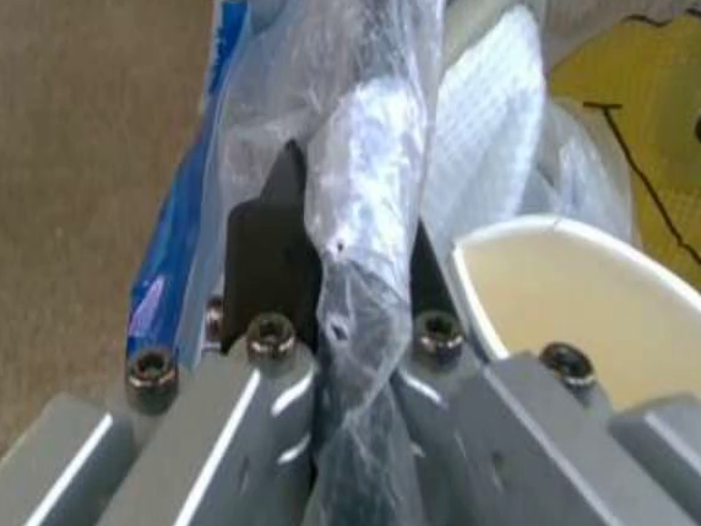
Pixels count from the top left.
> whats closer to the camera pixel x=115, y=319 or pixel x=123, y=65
Pixel x=115, y=319
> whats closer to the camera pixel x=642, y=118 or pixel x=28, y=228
Pixel x=642, y=118
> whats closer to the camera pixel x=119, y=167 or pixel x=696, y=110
Pixel x=696, y=110
